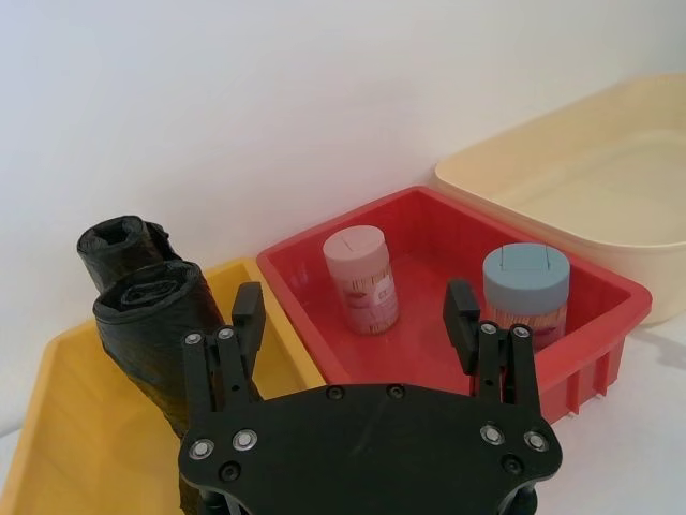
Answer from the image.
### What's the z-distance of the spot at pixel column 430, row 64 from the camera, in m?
In camera coordinates, the spot at pixel column 430, row 64 has a depth of 0.432 m.

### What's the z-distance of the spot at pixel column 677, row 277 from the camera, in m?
In camera coordinates, the spot at pixel column 677, row 277 has a depth of 0.281 m.

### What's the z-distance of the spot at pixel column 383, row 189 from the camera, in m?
In camera coordinates, the spot at pixel column 383, row 189 has a depth of 0.452 m.

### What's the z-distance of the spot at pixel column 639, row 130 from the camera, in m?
In camera coordinates, the spot at pixel column 639, row 130 has a depth of 0.556 m.

